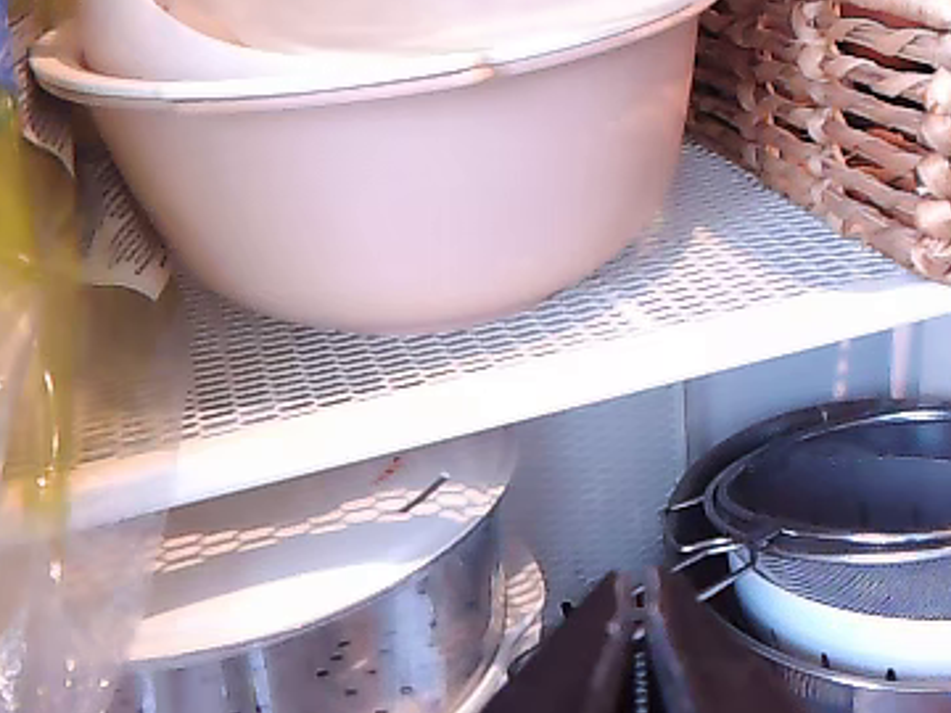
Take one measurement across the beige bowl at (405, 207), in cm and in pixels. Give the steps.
Actual span ≈ 19.5 cm
Edges: (131, 184), (675, 168)
Apparent span = √((675 − 131)² + (184 − 168)²) = 544 px
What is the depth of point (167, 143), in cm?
37.1
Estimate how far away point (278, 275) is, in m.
0.404
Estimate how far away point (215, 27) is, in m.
0.370
